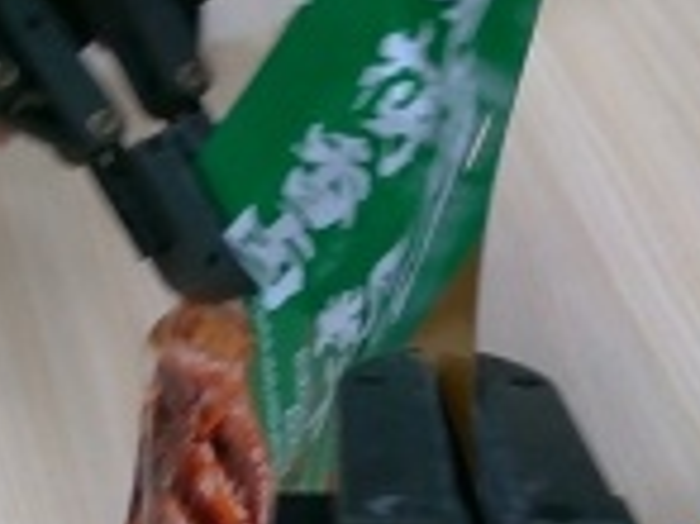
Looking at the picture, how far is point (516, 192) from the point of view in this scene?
1.202 feet

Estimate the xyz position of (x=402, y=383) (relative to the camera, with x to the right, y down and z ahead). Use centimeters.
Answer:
(0.5, 1.2, 10.0)

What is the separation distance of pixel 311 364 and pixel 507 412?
0.113 m

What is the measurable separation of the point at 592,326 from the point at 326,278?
163 millimetres

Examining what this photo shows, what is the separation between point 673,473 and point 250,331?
0.153 metres

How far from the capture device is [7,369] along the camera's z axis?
32.0 cm

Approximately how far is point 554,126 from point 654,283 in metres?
0.072

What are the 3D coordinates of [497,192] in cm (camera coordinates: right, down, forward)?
(5.1, -2.3, 36.6)

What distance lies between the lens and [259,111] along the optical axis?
0.202 meters

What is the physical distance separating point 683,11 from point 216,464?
28.6 cm

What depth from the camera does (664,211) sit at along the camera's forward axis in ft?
1.191

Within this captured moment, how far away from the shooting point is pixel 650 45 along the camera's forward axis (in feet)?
1.339

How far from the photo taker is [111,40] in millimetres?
236

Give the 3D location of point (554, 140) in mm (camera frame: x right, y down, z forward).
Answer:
(74, -43, 380)

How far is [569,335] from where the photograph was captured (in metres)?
0.334

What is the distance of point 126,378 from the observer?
0.320 metres

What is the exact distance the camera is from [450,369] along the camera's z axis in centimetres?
10.1
